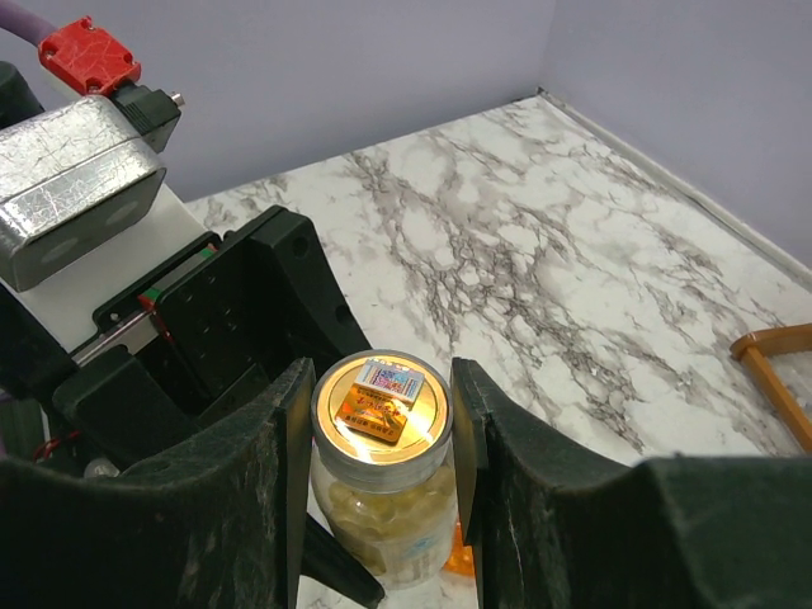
<question>In the real world, how wide is the lid at [376, 466] (centimeters)?</question>
<answer>3.7</answer>
<question>What distance separates the lid at [376, 466] from the jar at [385, 494] (centimeters)?</question>
<answer>1.5</answer>
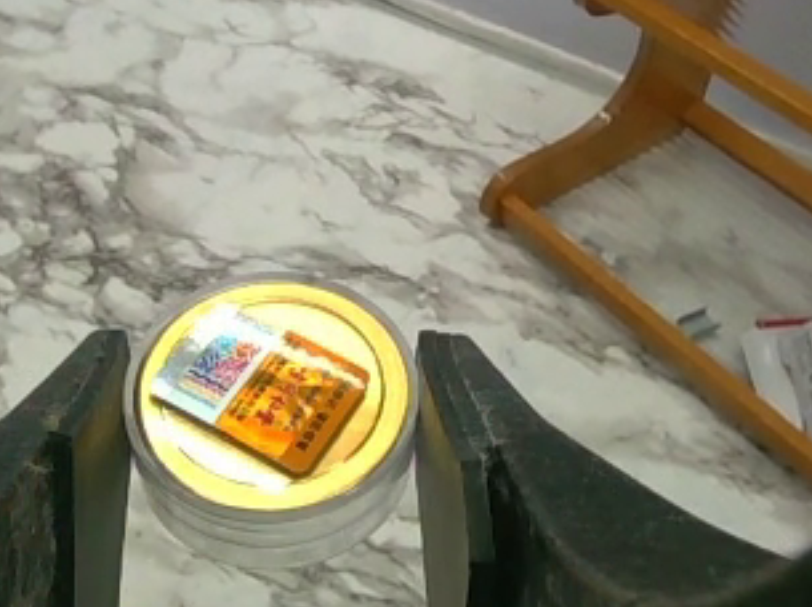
<question>In the real world, how wide is the gold lid (centimeters)?</question>
<answer>3.6</answer>
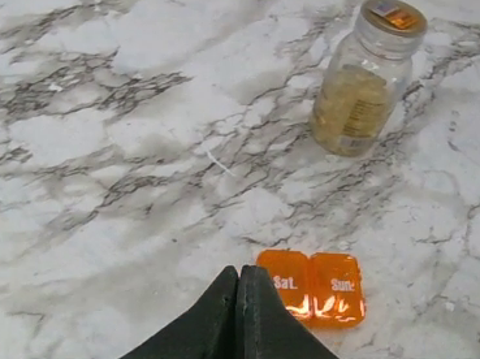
<question>In the real world, how wide is the jar at [370, 69] (centimeters)?</question>
<answer>4.9</answer>
